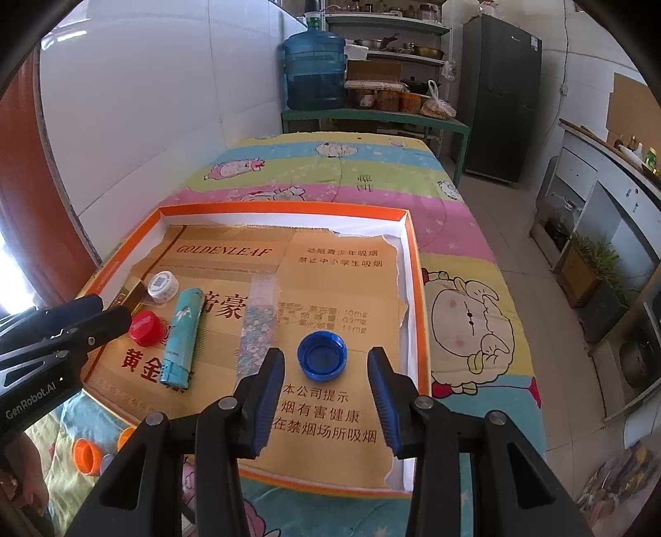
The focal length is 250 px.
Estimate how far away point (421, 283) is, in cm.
16.3
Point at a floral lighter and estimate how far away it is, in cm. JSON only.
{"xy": [259, 326], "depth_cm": 15.4}
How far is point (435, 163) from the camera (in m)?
0.425
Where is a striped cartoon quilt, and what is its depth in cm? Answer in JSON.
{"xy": [350, 173], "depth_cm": 37.0}
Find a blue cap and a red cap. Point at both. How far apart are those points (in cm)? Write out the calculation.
Blue cap: at (322, 355), depth ~ 15.6 cm
Red cap: at (144, 326), depth ~ 16.3 cm
Difference across the image ~ 14.4 cm
Depth difference = 16.3 - 15.6 = 0.7 cm
Straight-line distance = sqrt(difference across the image**2 + depth difference**2) = sqrt(14.4**2 + 0.7**2) = 14.4 cm
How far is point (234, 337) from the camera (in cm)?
17.1
